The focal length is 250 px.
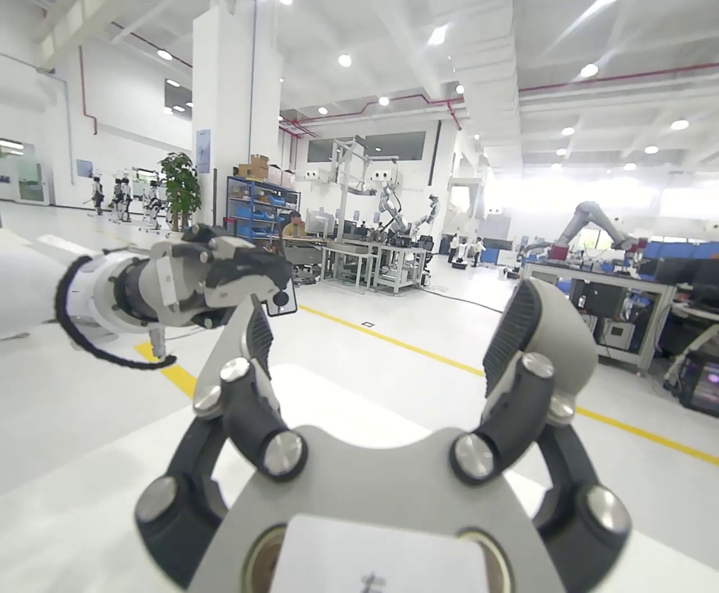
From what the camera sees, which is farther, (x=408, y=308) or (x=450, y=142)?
(x=450, y=142)

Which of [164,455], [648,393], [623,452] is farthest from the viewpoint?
[648,393]

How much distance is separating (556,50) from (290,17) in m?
4.727

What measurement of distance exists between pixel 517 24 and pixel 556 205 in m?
3.992

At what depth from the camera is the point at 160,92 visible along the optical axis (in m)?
6.125

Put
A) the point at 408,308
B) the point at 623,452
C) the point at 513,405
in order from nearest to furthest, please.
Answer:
1. the point at 513,405
2. the point at 623,452
3. the point at 408,308

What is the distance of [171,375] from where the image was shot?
60.90 inches

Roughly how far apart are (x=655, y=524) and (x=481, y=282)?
5085 mm

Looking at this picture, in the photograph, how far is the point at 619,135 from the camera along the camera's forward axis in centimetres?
545.0

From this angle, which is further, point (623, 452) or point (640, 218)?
point (640, 218)

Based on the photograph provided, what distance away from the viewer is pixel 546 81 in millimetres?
4960

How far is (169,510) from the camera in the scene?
5.4 cm

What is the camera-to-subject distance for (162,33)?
519.4 centimetres

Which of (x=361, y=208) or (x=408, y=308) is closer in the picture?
(x=408, y=308)

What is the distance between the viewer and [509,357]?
0.080 meters

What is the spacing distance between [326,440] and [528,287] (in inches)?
3.11

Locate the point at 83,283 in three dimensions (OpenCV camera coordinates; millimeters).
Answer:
(-265, 5, 223)

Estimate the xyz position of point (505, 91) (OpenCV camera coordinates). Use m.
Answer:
(2.319, -3.465, 4.662)

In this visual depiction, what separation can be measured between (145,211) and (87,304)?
841.3cm

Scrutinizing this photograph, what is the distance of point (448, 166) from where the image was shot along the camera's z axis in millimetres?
6534

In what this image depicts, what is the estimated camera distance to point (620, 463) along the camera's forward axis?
4.366 ft

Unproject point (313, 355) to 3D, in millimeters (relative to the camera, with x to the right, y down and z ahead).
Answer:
(-540, 628, 2016)

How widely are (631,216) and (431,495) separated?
784.9 cm
